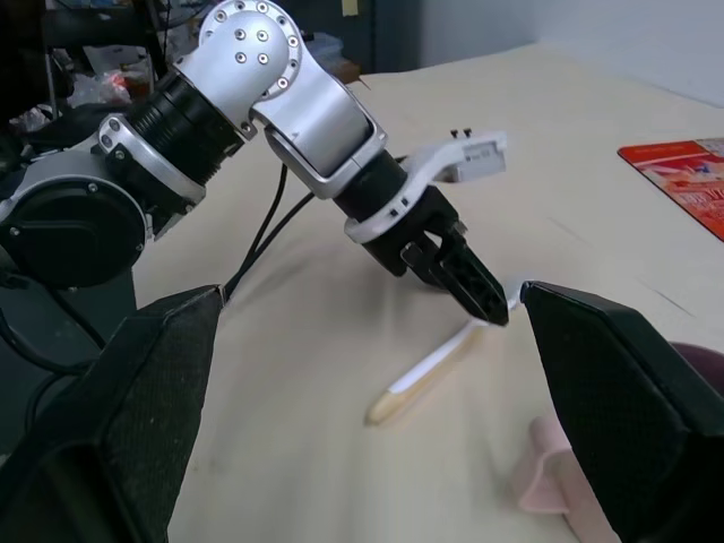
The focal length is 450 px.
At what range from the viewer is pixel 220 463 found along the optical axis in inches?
11.12

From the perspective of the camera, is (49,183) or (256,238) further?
(256,238)

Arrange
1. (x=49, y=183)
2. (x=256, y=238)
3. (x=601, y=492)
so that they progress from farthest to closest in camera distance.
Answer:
(x=256, y=238)
(x=49, y=183)
(x=601, y=492)

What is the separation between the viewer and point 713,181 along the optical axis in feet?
1.626

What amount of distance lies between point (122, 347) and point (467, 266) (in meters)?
0.261

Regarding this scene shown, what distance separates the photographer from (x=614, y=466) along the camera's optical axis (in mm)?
69

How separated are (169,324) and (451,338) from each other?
0.290 metres

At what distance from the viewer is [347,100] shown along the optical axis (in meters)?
0.266

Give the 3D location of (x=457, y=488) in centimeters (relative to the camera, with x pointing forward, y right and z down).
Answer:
(26.0, 6.0, 12.8)

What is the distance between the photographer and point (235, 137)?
10.61 inches

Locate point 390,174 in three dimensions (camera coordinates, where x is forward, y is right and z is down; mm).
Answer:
(283, 23, -60)

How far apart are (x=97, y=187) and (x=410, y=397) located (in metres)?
0.230

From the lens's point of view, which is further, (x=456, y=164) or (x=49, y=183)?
(x=456, y=164)

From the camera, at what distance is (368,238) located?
0.964ft

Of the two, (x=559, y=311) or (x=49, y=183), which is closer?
(x=559, y=311)

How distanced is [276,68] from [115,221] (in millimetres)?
123

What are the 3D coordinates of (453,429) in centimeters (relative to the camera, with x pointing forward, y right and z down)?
(28.9, 6.4, 10.3)

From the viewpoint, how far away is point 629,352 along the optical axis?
0.067 meters

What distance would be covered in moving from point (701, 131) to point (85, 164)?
0.708 m

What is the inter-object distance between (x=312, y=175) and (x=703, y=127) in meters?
0.606

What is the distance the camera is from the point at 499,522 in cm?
24.3

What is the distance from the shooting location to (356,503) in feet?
0.845

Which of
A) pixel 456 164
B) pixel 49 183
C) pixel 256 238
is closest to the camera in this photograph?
pixel 49 183
